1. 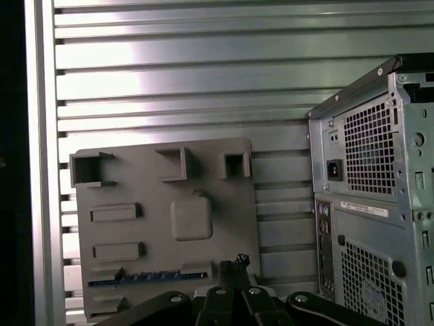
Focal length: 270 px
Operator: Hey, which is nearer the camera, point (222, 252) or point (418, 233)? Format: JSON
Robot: {"answer": "point (418, 233)"}
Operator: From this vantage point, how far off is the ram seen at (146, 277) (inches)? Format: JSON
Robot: {"answer_in": 12.1}
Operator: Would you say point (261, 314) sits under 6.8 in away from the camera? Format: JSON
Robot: {"answer": true}
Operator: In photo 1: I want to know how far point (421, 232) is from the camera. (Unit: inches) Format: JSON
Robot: {"answer_in": 6.7}
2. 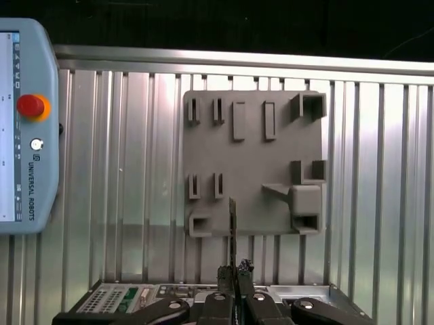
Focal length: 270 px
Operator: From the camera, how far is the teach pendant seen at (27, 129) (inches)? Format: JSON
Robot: {"answer_in": 14.1}
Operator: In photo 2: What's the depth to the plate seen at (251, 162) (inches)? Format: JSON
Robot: {"answer_in": 15.7}
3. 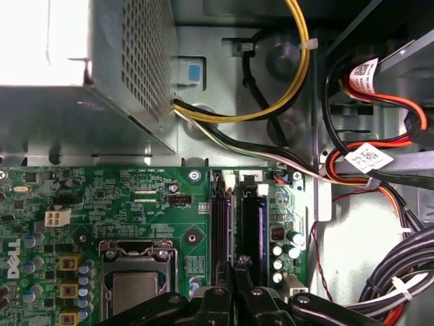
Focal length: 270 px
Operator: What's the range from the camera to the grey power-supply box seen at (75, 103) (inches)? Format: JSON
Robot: {"answer_in": 2.3}
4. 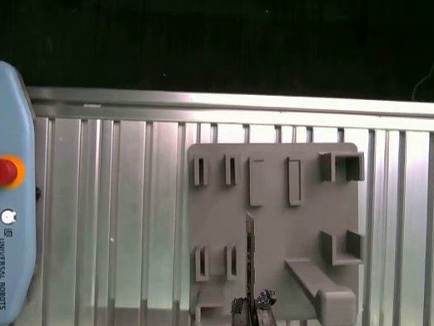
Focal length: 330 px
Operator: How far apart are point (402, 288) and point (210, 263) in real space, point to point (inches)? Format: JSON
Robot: {"answer_in": 9.6}
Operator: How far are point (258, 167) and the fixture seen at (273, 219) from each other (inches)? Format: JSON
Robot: {"answer_in": 2.6}
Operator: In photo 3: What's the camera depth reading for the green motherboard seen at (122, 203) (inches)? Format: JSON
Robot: {"answer_in": 7.3}
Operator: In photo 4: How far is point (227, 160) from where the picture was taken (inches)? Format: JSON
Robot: {"answer_in": 14.8}
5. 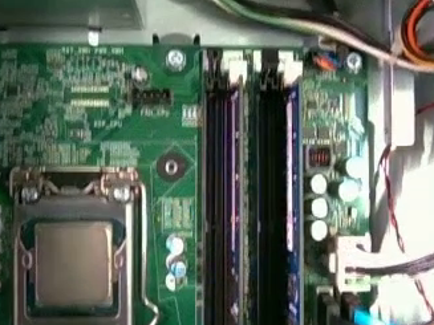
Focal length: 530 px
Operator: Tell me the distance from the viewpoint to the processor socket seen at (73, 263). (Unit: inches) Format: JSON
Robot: {"answer_in": 8.0}
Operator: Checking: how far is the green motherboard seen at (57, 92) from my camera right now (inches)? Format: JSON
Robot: {"answer_in": 8.3}
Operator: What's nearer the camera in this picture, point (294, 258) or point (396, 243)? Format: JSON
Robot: {"answer": "point (294, 258)"}
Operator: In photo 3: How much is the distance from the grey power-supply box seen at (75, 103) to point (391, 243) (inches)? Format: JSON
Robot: {"answer_in": 9.4}
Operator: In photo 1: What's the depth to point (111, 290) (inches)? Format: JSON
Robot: {"answer_in": 12.7}
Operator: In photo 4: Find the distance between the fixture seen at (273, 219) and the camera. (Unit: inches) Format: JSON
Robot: {"answer_in": 15.6}
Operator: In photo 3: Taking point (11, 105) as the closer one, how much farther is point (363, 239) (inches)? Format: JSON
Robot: {"answer_in": 5.8}
